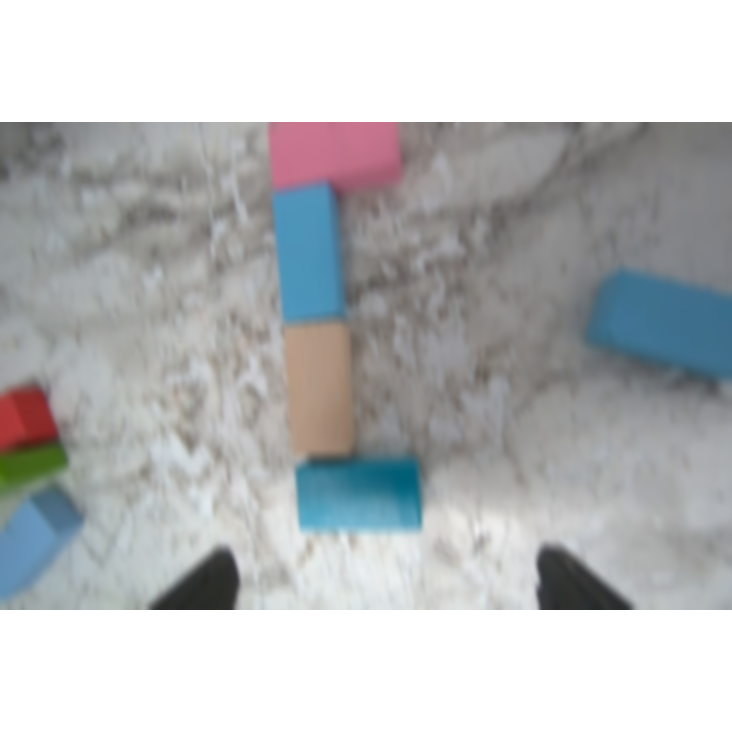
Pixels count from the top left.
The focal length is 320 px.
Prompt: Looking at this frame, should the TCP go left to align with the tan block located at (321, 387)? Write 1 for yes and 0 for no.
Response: 1

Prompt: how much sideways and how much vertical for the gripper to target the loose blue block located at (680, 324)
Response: right by 12.0cm and up by 5.3cm

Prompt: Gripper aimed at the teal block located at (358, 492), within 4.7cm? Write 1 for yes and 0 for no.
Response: 1

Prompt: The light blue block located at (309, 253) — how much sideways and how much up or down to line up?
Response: left by 3.4cm and up by 7.5cm

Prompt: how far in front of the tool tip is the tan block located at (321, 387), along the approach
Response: about 7.1cm

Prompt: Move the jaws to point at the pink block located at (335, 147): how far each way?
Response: left by 2.2cm and up by 11.6cm

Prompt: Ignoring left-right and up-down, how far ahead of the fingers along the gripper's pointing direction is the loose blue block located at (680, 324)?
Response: about 6.2cm

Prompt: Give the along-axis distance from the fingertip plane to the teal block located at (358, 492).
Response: about 4.9cm

